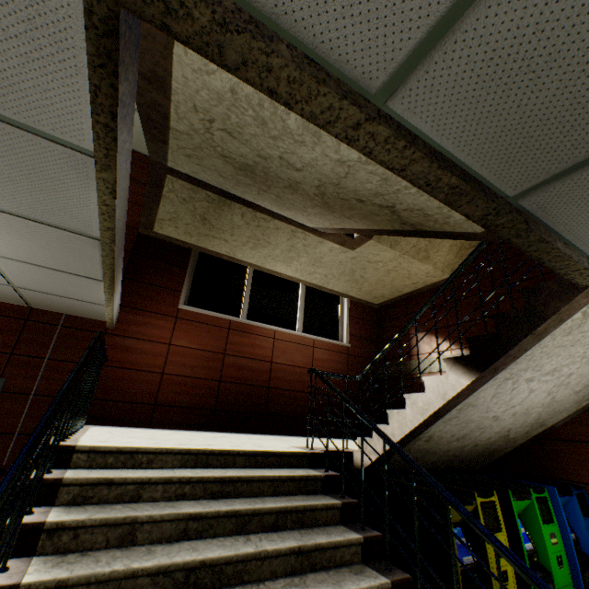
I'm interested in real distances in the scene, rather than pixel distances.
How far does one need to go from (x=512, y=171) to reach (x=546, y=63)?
0.51 metres

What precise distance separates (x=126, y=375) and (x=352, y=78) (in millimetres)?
5114

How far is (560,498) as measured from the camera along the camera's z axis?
3.40m

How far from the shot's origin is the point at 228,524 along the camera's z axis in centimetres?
227

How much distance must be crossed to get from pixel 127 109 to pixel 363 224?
2.49 m

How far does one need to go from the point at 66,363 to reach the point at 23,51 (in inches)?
177

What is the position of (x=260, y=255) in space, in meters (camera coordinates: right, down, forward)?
(-0.68, -0.79, 5.96)

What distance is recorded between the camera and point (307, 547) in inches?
86.7

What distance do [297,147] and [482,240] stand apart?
1.70 meters

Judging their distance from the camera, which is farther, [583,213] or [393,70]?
[583,213]

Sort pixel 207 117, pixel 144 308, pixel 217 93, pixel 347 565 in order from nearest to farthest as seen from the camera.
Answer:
pixel 217 93 → pixel 207 117 → pixel 347 565 → pixel 144 308

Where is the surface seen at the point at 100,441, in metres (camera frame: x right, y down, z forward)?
(-1.78, 1.35, 2.71)

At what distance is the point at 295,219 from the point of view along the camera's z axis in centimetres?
460

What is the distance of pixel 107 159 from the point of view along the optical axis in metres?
1.47

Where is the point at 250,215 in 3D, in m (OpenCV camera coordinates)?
(-0.71, -1.28, 4.79)

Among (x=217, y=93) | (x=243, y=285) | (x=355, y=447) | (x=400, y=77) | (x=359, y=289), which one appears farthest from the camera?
(x=359, y=289)

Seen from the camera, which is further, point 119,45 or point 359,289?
point 359,289

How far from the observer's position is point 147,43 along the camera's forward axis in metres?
1.29

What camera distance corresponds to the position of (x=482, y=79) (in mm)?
1082

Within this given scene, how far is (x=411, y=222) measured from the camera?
8.52 ft

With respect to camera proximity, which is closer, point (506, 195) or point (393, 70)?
point (393, 70)

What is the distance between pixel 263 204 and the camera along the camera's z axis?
169 inches

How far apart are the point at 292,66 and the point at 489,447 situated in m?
5.17
